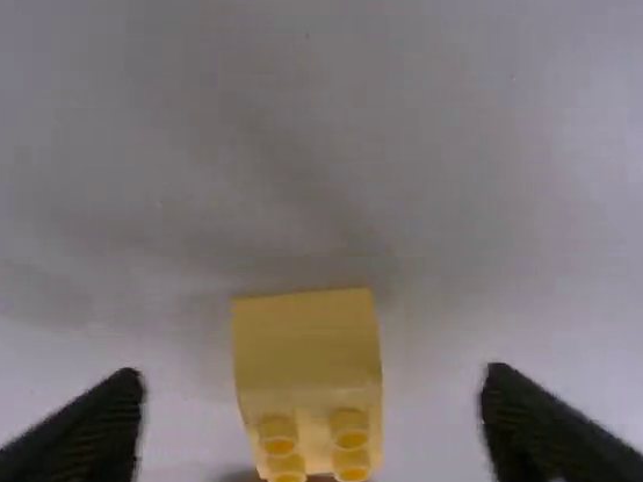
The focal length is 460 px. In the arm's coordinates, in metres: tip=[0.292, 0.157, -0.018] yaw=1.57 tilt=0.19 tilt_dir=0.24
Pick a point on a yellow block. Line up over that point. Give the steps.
Yellow block: at (306, 349)
Spot straight below the gripper: (315, 391)
Offset right in the image ≈ -0.002 m
Offset up in the image ≈ 0.007 m
Image right, in the arm's axes = (cos(yaw), sin(yaw)) = (cos(1.57), sin(1.57)) = (0.001, 1.000)
Image up, in the arm's axes = (-sin(yaw), cos(yaw)) = (-1.000, 0.001)
Move = offset right × image right + offset up × image up = -0.002 × (0.001, 1.000) + 0.007 × (-1.000, 0.001) = (-0.007, -0.002) m
Target = tip + move = (0.292, 0.157) + (-0.007, -0.002) = (0.285, 0.155) m
Length of the move = √((-0.007)² + (-0.002)²) = 0.007 m
Lined up before the move (within 0.02 m)? 0.007 < 0.02, so yes
